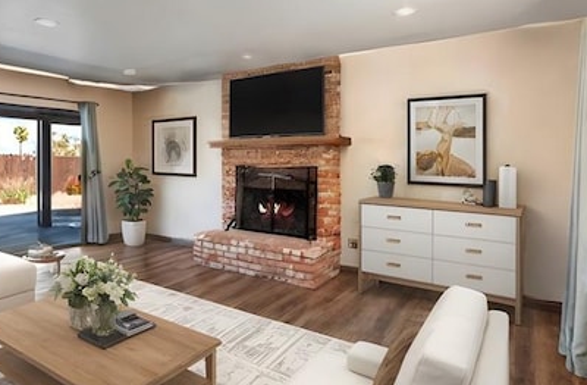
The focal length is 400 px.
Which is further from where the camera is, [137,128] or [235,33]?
[137,128]

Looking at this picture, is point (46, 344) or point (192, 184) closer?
point (46, 344)

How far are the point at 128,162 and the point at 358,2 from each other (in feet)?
14.4

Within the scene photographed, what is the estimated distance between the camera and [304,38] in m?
3.66

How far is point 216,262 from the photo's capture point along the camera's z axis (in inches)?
192

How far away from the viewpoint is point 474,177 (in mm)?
4078

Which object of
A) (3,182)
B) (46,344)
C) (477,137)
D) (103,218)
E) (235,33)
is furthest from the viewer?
(103,218)

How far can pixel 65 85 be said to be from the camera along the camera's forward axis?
17.2 ft

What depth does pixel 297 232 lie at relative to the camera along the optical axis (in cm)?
489

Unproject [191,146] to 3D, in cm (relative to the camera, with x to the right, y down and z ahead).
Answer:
(-157, -71, 580)

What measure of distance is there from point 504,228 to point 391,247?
95 cm

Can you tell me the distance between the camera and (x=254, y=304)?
3.78m

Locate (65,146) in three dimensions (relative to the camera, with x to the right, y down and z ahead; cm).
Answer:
(-348, -70, 555)

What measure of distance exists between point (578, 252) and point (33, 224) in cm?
676

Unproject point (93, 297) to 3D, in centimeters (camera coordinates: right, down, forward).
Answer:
(-107, 55, 203)

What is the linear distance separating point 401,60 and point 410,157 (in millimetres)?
1041

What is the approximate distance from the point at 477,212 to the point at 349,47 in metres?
1.94

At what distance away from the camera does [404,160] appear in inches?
174

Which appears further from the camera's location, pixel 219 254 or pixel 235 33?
pixel 219 254

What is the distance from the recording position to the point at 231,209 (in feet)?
17.6

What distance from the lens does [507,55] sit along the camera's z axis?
3854 millimetres

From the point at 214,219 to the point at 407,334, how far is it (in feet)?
14.1

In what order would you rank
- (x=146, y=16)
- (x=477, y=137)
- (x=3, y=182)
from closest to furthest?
(x=146, y=16) → (x=477, y=137) → (x=3, y=182)
